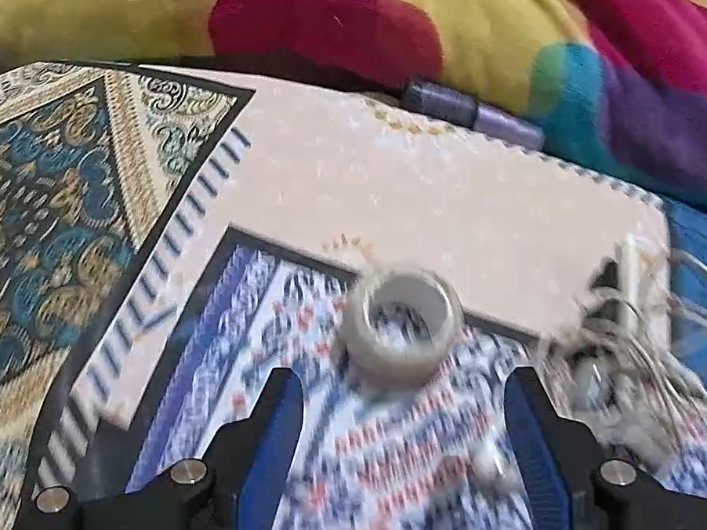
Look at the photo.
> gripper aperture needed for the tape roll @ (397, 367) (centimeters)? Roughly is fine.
about 4 cm
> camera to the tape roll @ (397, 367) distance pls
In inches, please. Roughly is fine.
about 6 in
